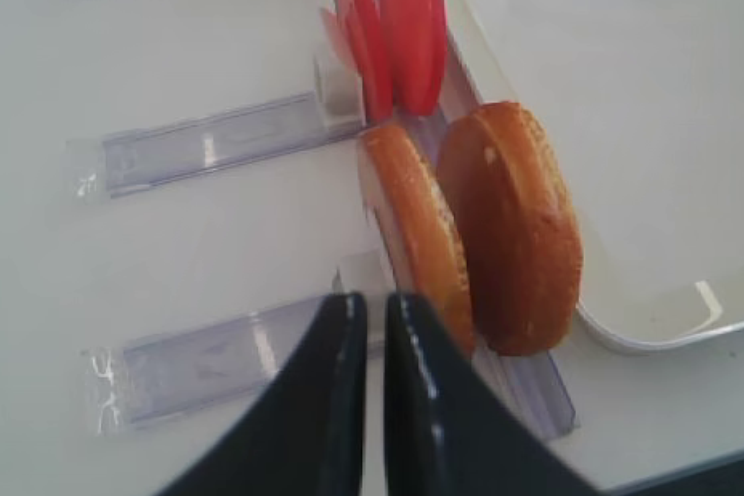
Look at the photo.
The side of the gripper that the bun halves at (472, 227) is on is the right.
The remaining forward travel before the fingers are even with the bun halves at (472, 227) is 0.166 m.
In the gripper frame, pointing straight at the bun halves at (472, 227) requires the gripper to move down.
